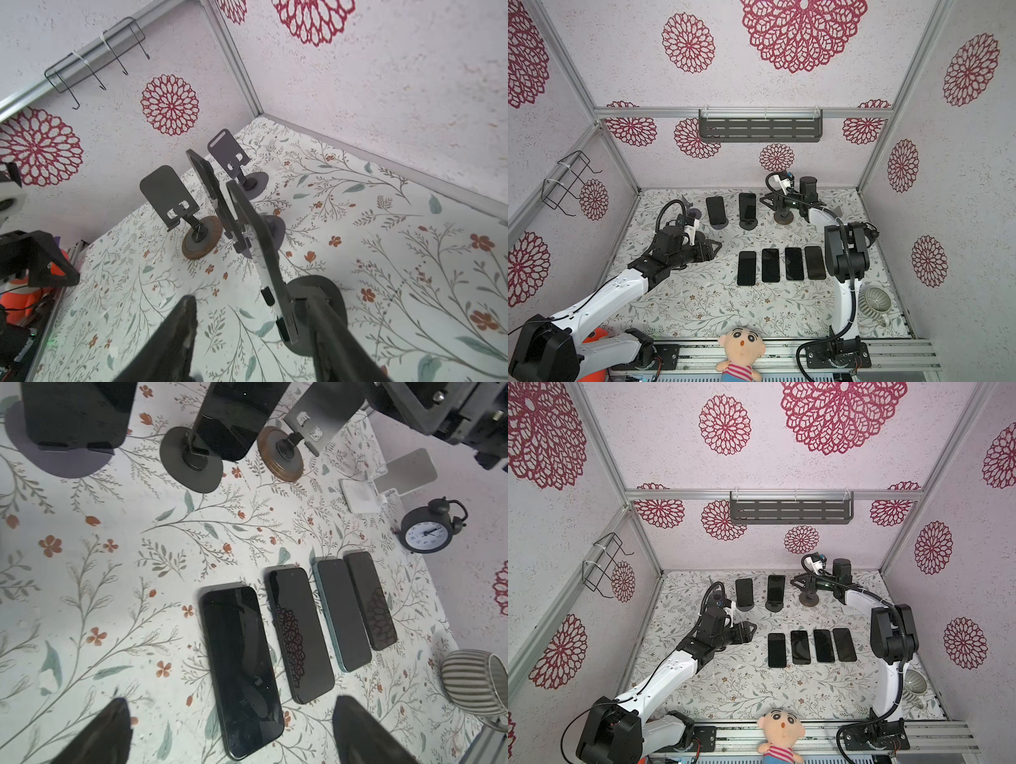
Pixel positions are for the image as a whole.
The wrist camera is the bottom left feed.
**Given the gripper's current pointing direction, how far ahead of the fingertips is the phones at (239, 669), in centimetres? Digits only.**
13.6

